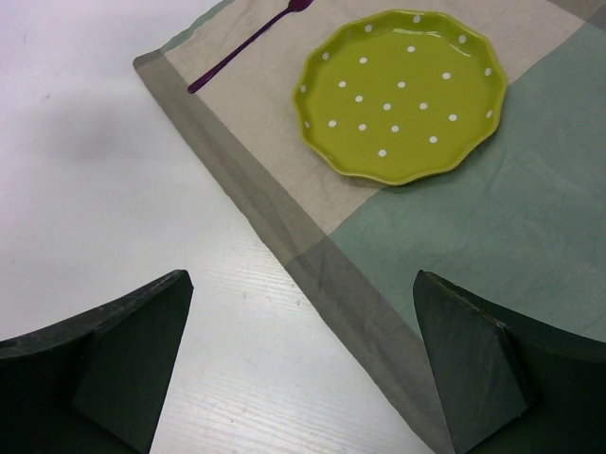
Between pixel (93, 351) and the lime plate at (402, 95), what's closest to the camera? pixel (93, 351)
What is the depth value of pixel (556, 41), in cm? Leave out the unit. 34.4
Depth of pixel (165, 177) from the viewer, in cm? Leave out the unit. 40.7
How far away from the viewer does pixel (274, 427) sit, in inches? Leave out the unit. 12.0
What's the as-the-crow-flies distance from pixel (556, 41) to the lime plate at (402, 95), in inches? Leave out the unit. 5.8
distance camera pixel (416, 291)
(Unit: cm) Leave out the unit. 14.5
